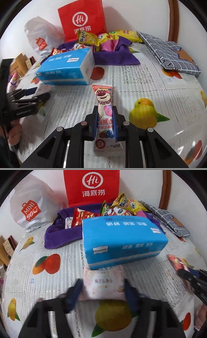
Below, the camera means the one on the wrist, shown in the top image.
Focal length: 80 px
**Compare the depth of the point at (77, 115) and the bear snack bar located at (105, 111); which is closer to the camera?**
The nearer one is the bear snack bar located at (105, 111).

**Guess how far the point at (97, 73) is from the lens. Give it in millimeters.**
Around 203 mm.

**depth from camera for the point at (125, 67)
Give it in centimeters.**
The depth is 20.8 cm.

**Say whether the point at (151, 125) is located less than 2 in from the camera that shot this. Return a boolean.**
False

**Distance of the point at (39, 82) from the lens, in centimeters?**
The camera is 22.1 cm from the point at (39, 82).

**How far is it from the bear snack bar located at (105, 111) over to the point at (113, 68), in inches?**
Straight line: 5.4 in.

